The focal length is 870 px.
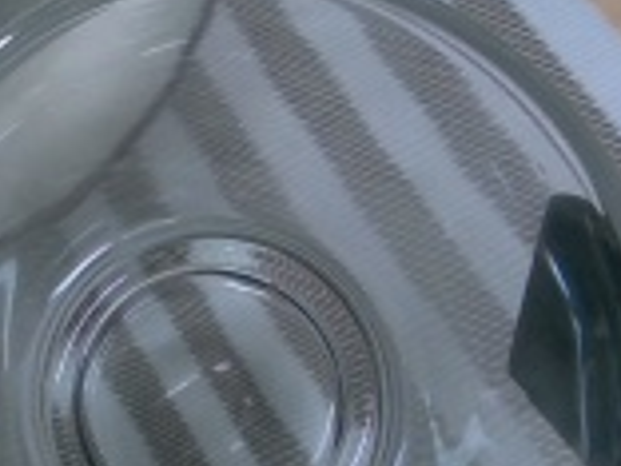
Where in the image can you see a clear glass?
(252, 332)

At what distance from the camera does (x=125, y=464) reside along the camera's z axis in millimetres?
157

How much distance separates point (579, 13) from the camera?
8.14 inches

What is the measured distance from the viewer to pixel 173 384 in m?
0.162

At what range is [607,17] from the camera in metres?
0.207

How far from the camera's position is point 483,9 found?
8.05 inches
